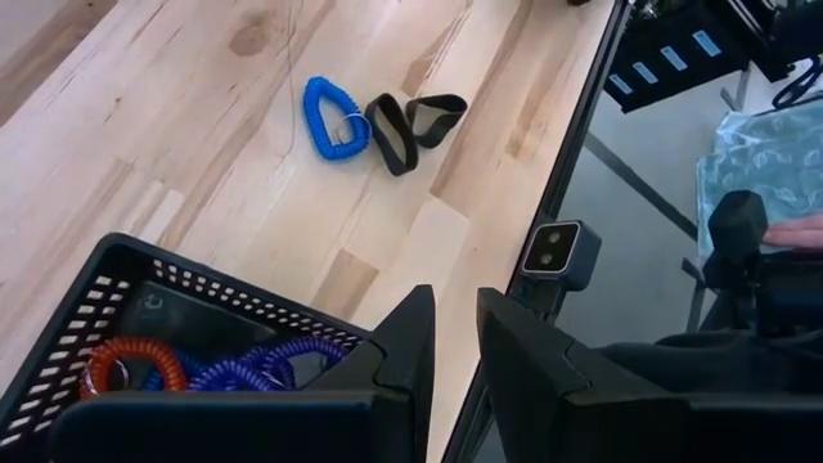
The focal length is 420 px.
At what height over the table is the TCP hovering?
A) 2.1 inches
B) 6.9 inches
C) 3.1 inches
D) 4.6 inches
B
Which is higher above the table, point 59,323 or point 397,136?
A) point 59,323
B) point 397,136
A
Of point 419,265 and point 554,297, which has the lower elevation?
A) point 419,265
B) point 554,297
A
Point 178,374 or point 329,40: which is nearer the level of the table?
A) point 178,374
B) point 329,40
B
